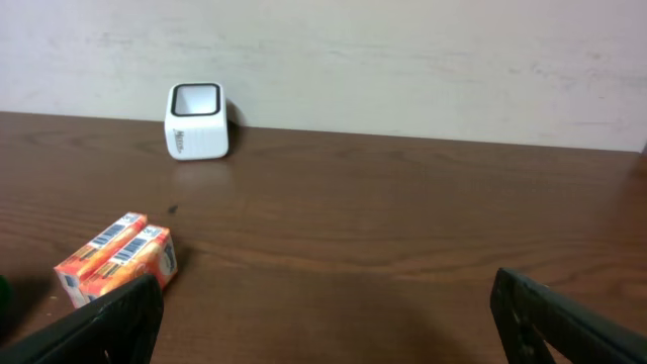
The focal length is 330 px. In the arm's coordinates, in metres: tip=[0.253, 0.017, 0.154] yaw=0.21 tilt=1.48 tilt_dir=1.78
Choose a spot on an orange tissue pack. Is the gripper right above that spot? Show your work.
Orange tissue pack: pixel (147, 256)
Spot straight below the gripper: below the picture
Offset right in the picture ≈ -0.137 m
Offset up in the picture ≈ 0.128 m
Picture right, in the arm's axes = (cos(yaw), sin(yaw)) = (cos(0.21), sin(0.21)) = (0.978, 0.208)
Picture up, in the arm's axes = (-sin(yaw), cos(yaw)) = (-0.208, 0.978)
Move = offset right × picture right + offset up × picture up = -0.137 × (0.978, 0.208) + 0.128 × (-0.208, 0.978) = (-0.161, 0.097) m
Target = tip + move = (0.253, 0.017) + (-0.161, 0.097) = (0.092, 0.114) m
Distance to move = √((-0.161)² + 0.097²) = 0.188 m
Lined up (within 0.02 m)? 0.188 ≥ 0.02, so no
